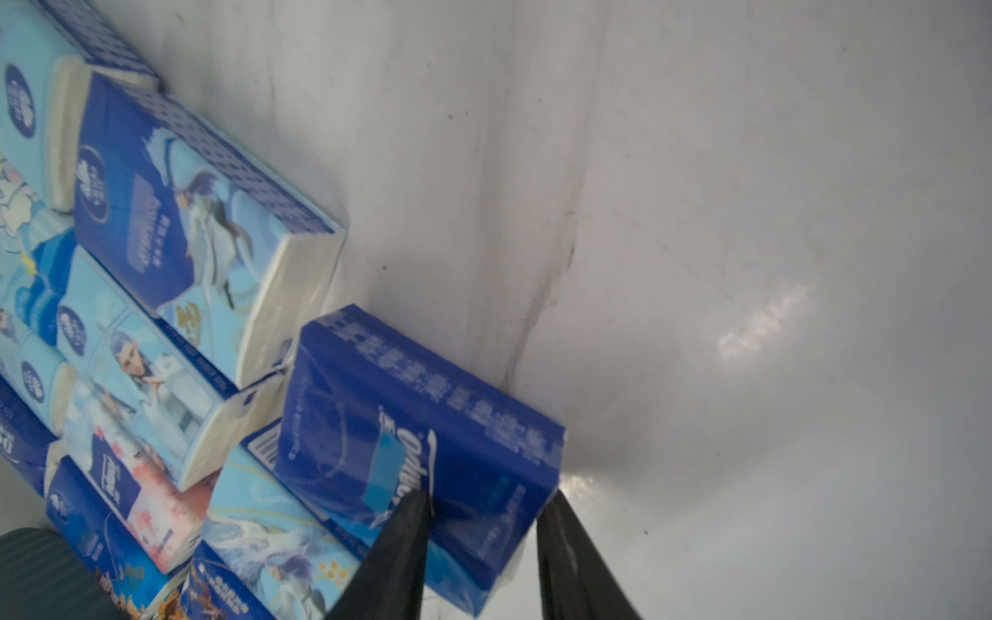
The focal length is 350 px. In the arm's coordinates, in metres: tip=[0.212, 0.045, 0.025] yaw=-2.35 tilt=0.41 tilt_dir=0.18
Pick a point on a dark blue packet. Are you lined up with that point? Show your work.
Dark blue packet: pixel (418, 429)
Spot straight below the gripper: (483, 507)
Gap right in the image ≈ -0.013 m
Gap up in the image ≈ 0.026 m
Image right, in the arm's axes = (cos(yaw), sin(yaw)) = (cos(-2.35), sin(-2.35)) = (-0.703, -0.711)
Image up, in the arm's axes = (-sin(yaw), cos(yaw)) = (0.711, -0.703)
Move = gap right × image right + gap up × image up = -0.013 × (-0.703, -0.711) + 0.026 × (0.711, -0.703) = (0.028, -0.009) m
Target = tip + move = (0.212, 0.045) + (0.028, -0.009) = (0.240, 0.036) m
Distance to move = √(0.028² + (-0.009)²) = 0.029 m
Lined up (within 0.02 m)? 0.029 ≥ 0.02, so no
